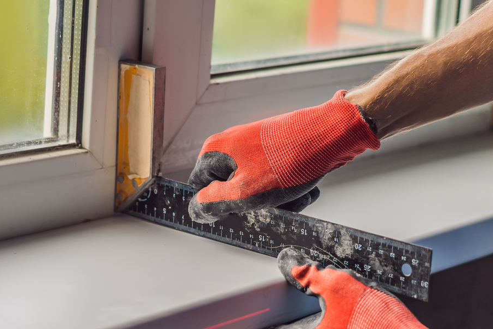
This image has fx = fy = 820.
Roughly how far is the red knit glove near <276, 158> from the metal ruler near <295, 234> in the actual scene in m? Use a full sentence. The 3D distance between the red knit glove near <276, 158> and the metal ruler near <295, 234> comes to 0.084 m.
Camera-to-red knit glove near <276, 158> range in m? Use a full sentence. The red knit glove near <276, 158> is at a depth of 0.742 m.
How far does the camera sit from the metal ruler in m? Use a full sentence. The depth at the metal ruler is 0.779 m.
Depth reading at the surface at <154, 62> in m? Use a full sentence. In camera coordinates, the surface at <154, 62> has a depth of 0.833 m.
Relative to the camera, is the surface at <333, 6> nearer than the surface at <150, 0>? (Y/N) N.
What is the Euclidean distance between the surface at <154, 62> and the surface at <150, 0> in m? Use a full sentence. The surface at <154, 62> and the surface at <150, 0> are 0.062 m apart.
